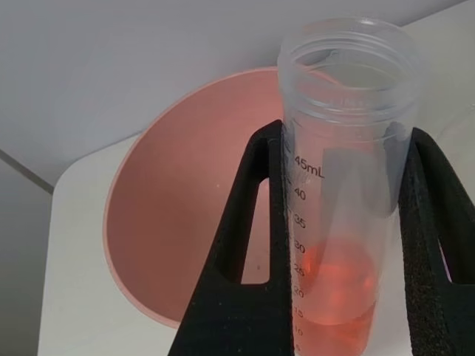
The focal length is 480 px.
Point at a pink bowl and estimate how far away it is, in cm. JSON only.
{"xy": [175, 174], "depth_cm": 29.4}
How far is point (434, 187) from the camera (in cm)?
10.8
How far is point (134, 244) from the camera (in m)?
0.26
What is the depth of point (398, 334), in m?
0.25
